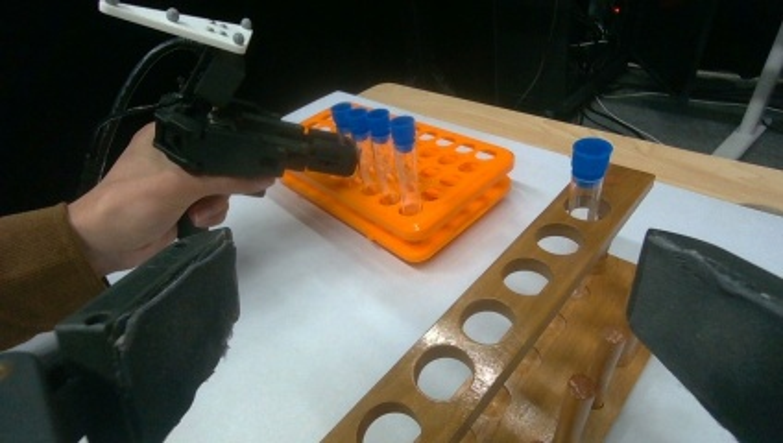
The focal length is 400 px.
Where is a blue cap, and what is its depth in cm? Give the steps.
Position in the image: (591, 148)
Edge pixels: (589, 182), (593, 138)
Size in pixels = √((593 − 589)² + (182 − 138)²) = 44 px
Physical size ≈ 2.0 cm
Distance from the camera = focal length × physical size / size in pixels = 400 × 2.0 / 44 = 18.2 cm
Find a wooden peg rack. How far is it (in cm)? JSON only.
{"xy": [545, 390], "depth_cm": 20.9}
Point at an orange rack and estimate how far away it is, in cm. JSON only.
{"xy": [466, 165], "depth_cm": 33.2}
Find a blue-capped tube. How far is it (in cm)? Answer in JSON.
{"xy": [403, 124], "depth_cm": 24.7}
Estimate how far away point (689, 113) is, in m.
1.593
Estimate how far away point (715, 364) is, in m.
0.067
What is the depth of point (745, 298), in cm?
6.0
